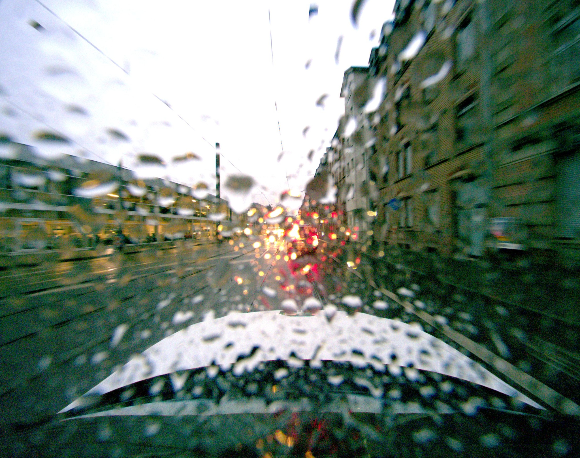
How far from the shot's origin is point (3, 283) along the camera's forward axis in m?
13.3

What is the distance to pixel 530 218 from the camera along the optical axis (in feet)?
21.5

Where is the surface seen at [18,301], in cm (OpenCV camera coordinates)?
(-593, 157, 466)

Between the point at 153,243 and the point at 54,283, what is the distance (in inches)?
715

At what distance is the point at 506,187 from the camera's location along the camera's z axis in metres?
7.36

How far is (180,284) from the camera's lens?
621cm

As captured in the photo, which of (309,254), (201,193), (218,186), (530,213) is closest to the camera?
(530,213)

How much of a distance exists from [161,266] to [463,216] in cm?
1326

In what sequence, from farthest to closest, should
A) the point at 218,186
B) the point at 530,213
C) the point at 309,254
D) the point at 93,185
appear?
the point at 218,186 > the point at 93,185 > the point at 309,254 > the point at 530,213

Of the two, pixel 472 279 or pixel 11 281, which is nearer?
pixel 472 279

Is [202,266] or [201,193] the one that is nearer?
[202,266]

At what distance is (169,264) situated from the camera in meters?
9.75

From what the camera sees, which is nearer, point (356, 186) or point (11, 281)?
point (11, 281)

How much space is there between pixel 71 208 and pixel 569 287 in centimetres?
2562

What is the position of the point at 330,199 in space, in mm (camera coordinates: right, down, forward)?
(6590, -5147, 39482)

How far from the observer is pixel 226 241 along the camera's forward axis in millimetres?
28516

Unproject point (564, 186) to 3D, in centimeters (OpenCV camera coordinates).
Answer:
(750, -114, 603)

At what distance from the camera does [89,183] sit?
17644mm

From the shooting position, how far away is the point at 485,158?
7968 millimetres

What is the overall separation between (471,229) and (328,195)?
3194 centimetres

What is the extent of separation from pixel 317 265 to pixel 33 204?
19.2 m

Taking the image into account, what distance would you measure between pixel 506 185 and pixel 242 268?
9647 millimetres

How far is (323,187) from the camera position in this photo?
154 ft
